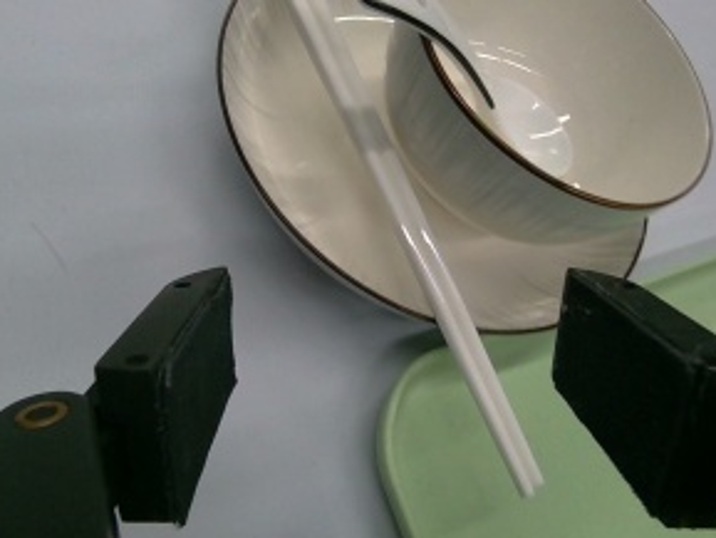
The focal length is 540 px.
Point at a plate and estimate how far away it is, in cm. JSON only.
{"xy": [301, 154], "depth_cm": 20.5}
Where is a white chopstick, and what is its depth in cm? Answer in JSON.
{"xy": [320, 35], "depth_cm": 18.8}
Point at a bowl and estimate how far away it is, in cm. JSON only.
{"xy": [580, 130], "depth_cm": 21.8}
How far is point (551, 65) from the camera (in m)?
0.22
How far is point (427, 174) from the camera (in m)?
0.17
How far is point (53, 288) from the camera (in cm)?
16.6
